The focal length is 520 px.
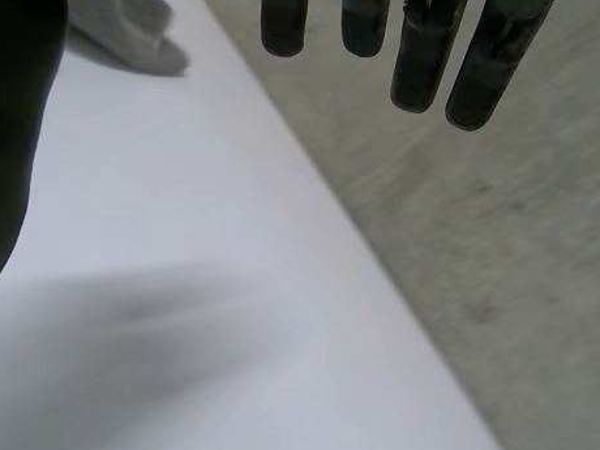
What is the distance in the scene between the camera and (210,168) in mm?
489

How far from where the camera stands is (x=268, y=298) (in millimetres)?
431

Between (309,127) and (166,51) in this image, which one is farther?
(309,127)

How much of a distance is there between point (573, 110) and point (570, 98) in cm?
1.2

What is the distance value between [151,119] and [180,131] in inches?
1.28

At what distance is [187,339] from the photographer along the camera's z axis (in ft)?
1.10

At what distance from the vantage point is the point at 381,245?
0.65 meters

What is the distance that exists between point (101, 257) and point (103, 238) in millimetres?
18

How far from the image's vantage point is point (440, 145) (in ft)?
2.01

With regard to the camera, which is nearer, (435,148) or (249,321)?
(249,321)

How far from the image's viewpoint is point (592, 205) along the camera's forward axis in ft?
1.76

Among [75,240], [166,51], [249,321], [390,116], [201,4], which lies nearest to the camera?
[75,240]

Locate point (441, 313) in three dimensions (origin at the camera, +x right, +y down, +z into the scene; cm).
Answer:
(16.5, 10.4, 61.5)

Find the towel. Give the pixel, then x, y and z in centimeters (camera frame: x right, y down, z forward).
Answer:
(125, 17), at (-16.6, -19.8, 48.0)

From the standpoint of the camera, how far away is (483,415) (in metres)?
0.59

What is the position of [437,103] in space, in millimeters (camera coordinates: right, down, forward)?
(159, -141, 613)

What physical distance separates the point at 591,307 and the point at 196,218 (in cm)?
40.8

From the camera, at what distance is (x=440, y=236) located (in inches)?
24.19
